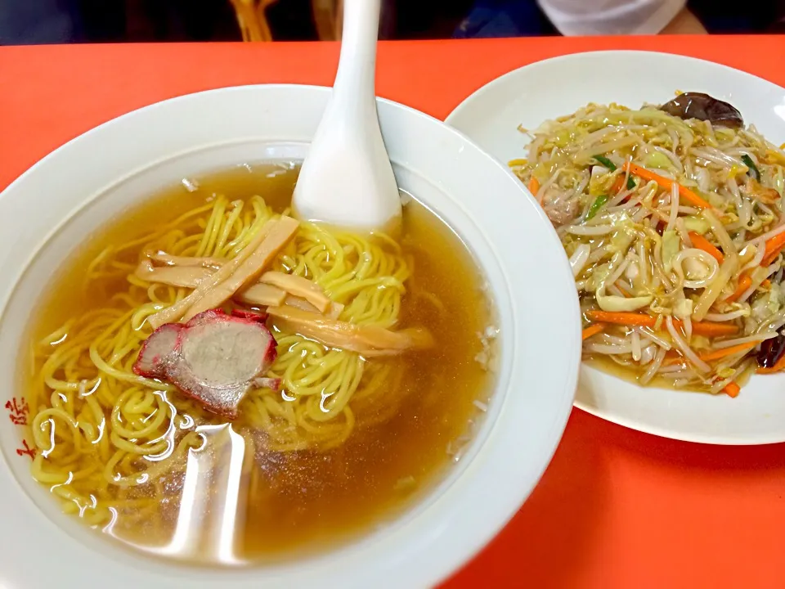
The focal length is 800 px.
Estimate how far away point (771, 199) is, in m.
0.351
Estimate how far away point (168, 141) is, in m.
0.318
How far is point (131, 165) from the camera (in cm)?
31.1
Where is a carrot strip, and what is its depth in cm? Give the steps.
Location: (652, 321)
Edge pixels: (586, 313), (737, 331)
Span in the image = √((737 - 586)² + (331 - 313)²) = 152 px
Real span ≈ 6.3 cm
Depth = focal length × real span / span in the image = 800 × 6.3 / 152 = 33.2 cm
